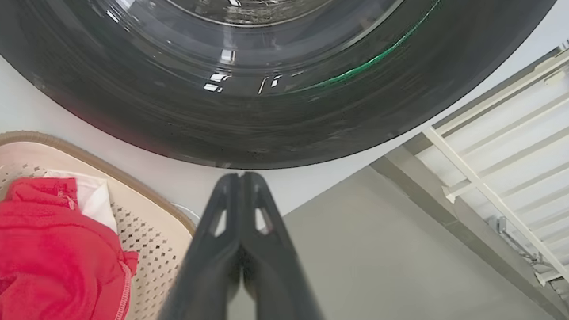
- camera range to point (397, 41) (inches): 14
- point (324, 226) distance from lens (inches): 46
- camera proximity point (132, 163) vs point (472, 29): point (472, 29)
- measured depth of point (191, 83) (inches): 16
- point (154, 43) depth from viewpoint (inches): 15
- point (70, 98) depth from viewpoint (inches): 15
